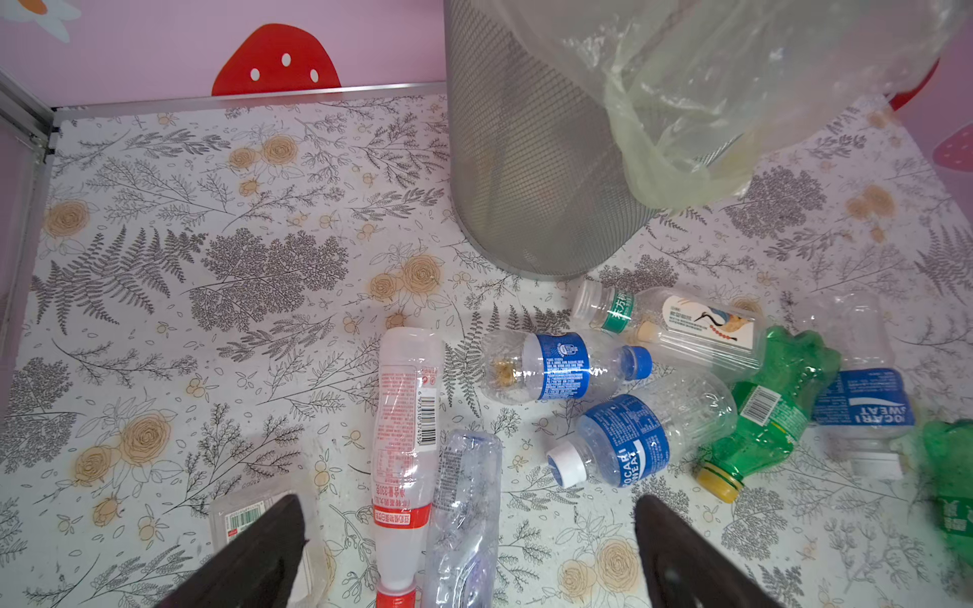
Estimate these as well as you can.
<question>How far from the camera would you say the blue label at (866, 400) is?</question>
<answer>Approximately 12.0 inches</answer>
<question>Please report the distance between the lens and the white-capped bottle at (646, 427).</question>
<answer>Approximately 10.8 inches</answer>
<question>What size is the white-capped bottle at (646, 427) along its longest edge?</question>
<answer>Approximately 6.5 inches</answer>
